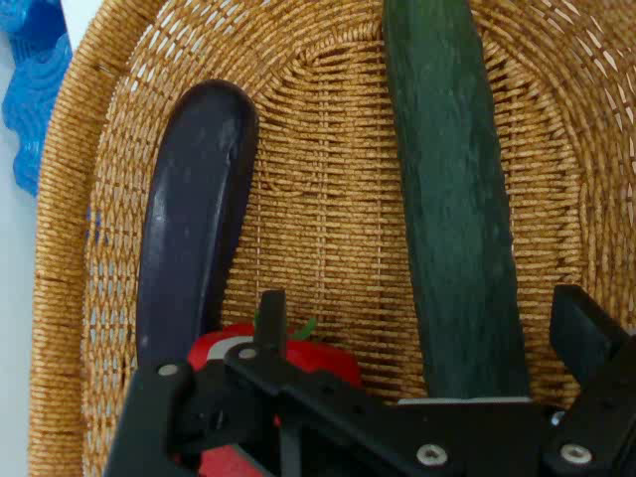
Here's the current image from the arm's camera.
Is the green stem located at 306,329 farther from the camera than the surface at 239,426? Write 1 for yes and 0 for no. -> 1
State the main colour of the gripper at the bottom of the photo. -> Black
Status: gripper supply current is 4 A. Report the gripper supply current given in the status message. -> The gripper supply current is 4 A.
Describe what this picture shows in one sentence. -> A black gripper is positioned over a woven basket containing an eggplant, a long cucumber and a shiny red item with a bit of green on top.
Which is farther away in this picture, the surface at 319,422 or the cucumber located at 453,199? -> The cucumber located at 453,199.
Which is the closer of the two, the eggplant located at 193,218 or the surface at 431,92? -> The surface at 431,92.
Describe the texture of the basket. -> Woven, wicker-like
